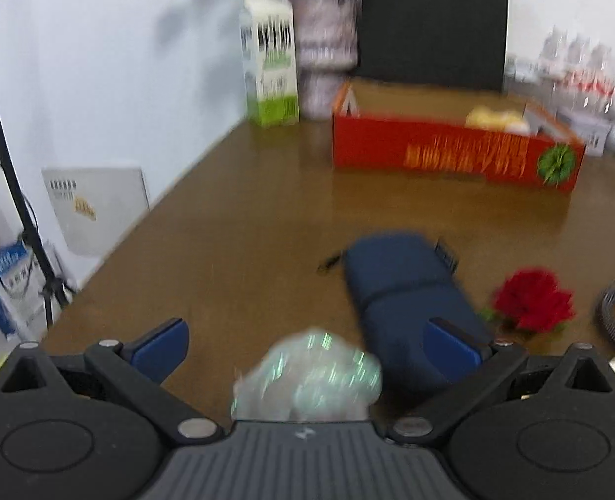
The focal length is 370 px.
1. Along the viewing direction, how far away is the red box near (456, 152)? Round it. Tell me briefly.
Estimated at 40 cm.
2. depth from camera for pixel (256, 474)
Round it. Tell me briefly.
About 5 cm.
3. Camera distance of pixel (438, 169)? Round it. Tell me briefly.
Around 42 cm.
4. Which of these is closer to the viewer: pixel (135, 228) or pixel (159, 109)? Answer in a sentence.
That's pixel (135, 228).
5. Which one is less deep in the scene, pixel (398, 384) or pixel (181, 246)? Answer in a sentence.
It looks like pixel (398, 384) is nearer.
